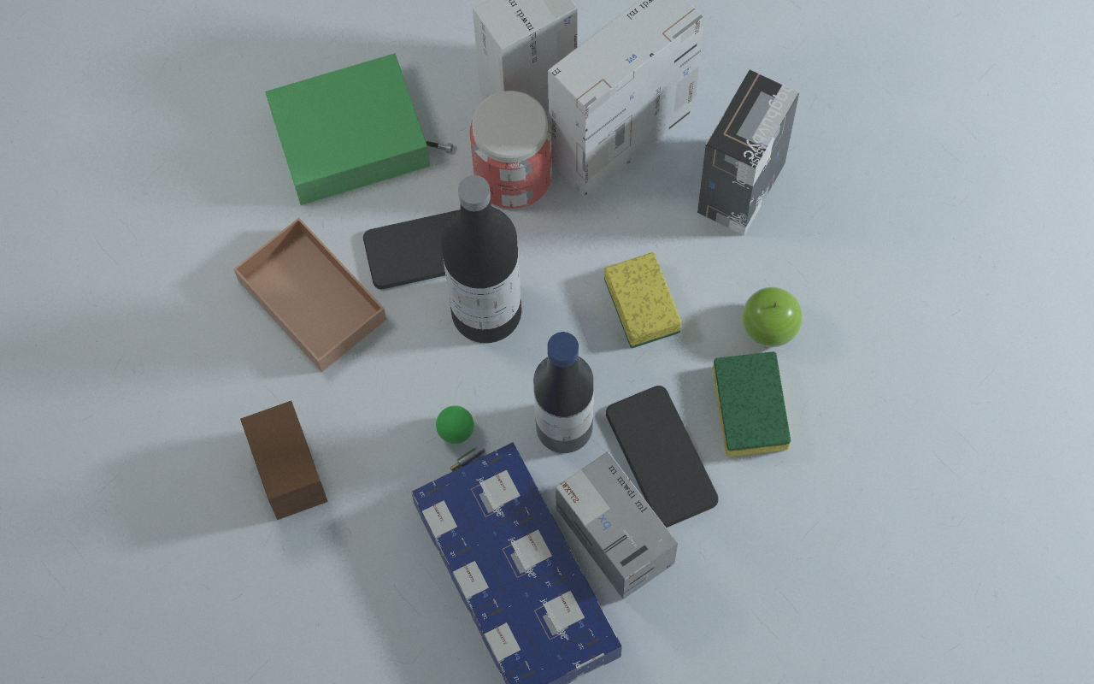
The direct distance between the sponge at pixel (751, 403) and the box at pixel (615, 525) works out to 0.21m.
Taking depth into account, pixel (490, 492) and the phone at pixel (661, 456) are 0.19m apart.
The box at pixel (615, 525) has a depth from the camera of 2.14m.
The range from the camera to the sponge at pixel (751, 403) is 2.24m.
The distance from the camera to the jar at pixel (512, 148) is 2.24m.
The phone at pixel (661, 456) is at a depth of 2.24m.
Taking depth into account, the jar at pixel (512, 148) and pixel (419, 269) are 0.18m apart.
